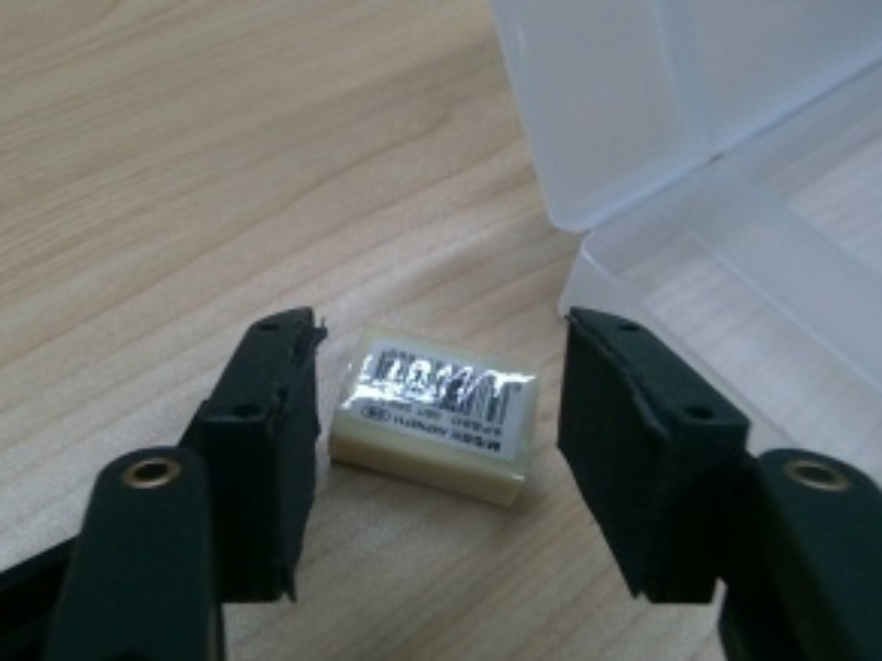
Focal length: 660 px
Prompt: Longest visible extent of the barcode label at [431, 395]?
Response: 0.027 metres

Prompt: camera to the barcode label at [431, 395] distance pls
Response: 0.110 metres

Prompt: What depth would a depth sensor at the camera report for the box at [771, 101]?
Response: 0.145 metres

